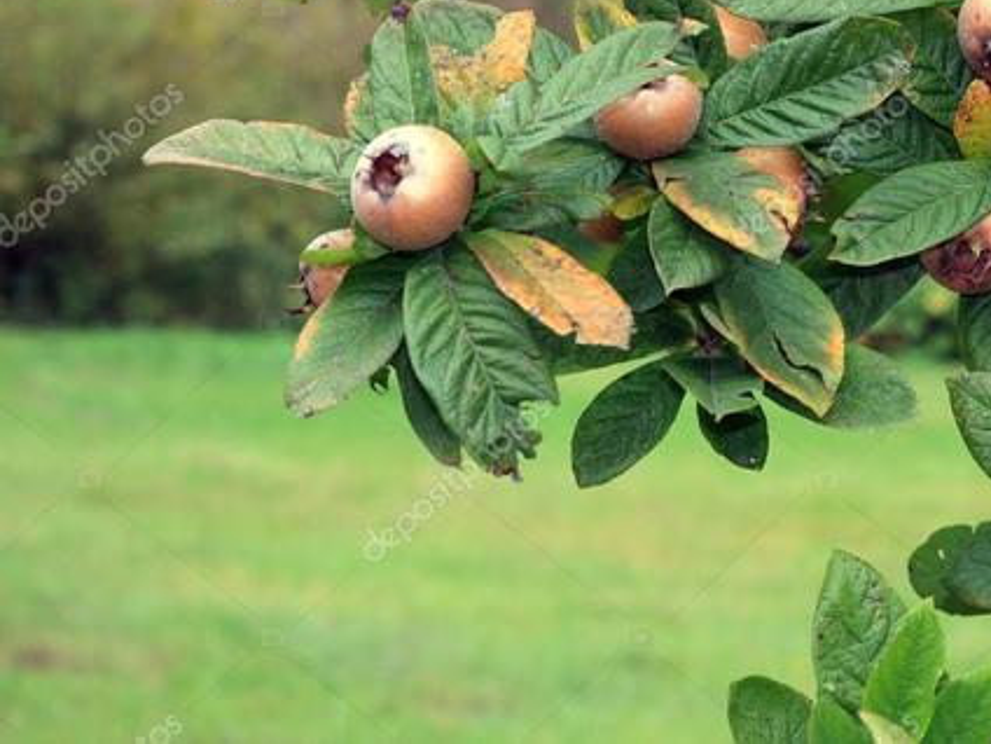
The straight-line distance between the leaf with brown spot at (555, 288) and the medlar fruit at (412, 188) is 2 inches.
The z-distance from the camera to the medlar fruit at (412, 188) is 34 inches.
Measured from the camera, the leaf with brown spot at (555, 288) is 34 inches away.
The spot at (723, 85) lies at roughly 37 inches from the camera.
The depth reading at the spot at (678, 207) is 36 inches.
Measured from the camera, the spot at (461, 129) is 35 inches away.
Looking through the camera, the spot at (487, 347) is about 34 inches away.
